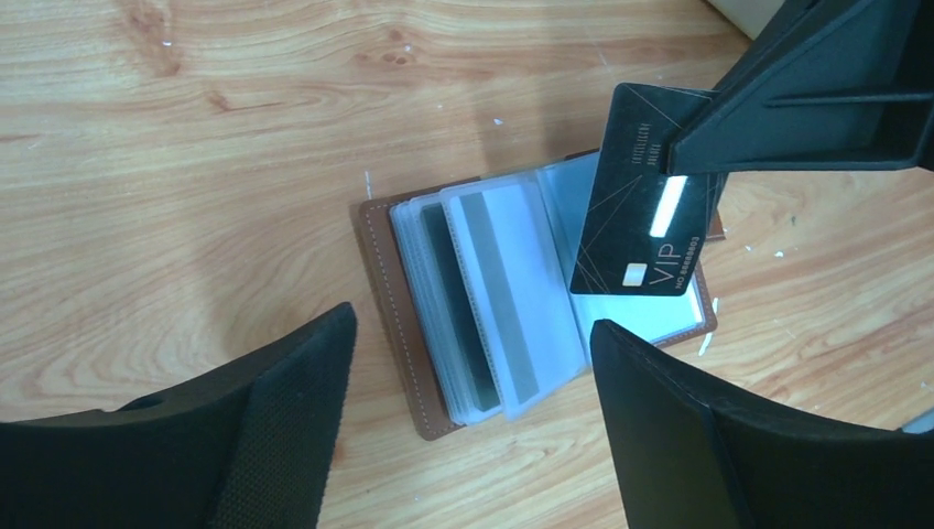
Which side should I shove the dark rectangular plastic VIP card at pixel (650, 214) from, left or right, so it slides out of the frame across the more distant side edge?
Right
If the brown wallet at pixel (378, 237) were exchanged with the dark rectangular plastic VIP card at pixel (650, 214), would the brown wallet at pixel (378, 237) have to travel leftward in the camera's view?
No
